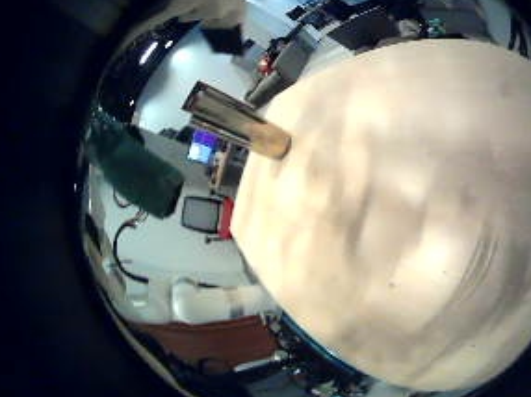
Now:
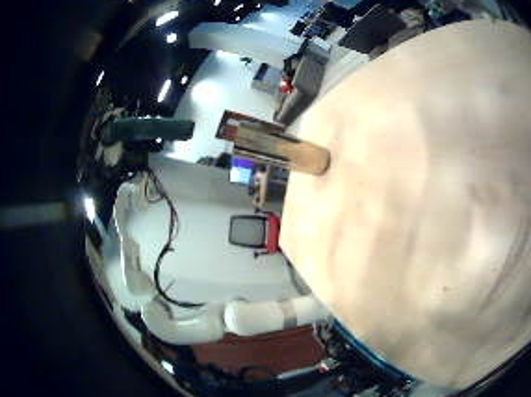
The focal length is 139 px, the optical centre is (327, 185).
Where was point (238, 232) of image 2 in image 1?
[191, 215]
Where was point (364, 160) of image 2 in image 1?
[325, 151]
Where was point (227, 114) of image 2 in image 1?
[199, 85]
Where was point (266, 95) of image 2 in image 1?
[243, 72]
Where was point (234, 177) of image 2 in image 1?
[193, 153]
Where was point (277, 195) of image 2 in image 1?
[234, 178]
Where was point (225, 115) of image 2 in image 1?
[197, 87]
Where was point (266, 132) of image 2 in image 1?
[231, 107]
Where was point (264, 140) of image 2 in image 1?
[229, 115]
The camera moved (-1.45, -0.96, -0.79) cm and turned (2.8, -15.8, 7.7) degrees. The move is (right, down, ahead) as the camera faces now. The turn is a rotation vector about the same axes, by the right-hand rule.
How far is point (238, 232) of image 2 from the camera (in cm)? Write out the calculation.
Match in image 1: (191, 215)
Lens distortion: too large to triangulate
Estimated depth ≈ 161.8 cm
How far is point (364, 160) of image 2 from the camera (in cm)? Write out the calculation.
Match in image 1: (325, 151)
Lens distortion: small
With the camera's turn undone = (325, 151) rotated by (-2.8, 15.8, -7.7) degrees = (360, 155)
Shift in y = 155 − 160 = -5 px, too small to triangulate
Estimated depth ≈ 31.6 cm
